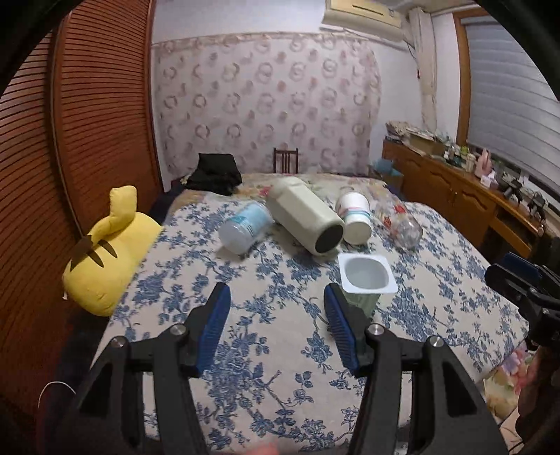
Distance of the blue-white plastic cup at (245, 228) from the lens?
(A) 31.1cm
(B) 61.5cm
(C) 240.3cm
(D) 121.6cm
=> A
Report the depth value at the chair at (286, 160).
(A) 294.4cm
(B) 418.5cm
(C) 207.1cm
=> C
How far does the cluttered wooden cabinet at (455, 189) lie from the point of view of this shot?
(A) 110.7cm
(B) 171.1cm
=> A
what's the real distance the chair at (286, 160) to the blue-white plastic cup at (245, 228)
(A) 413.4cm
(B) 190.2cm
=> B
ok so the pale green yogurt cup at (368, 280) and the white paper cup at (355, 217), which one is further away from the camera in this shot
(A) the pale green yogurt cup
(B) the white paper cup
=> B
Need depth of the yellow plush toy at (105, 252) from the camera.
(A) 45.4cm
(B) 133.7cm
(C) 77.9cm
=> A
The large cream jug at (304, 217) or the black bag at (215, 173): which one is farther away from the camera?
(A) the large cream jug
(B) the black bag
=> B
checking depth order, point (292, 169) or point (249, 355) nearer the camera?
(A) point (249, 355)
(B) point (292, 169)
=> A
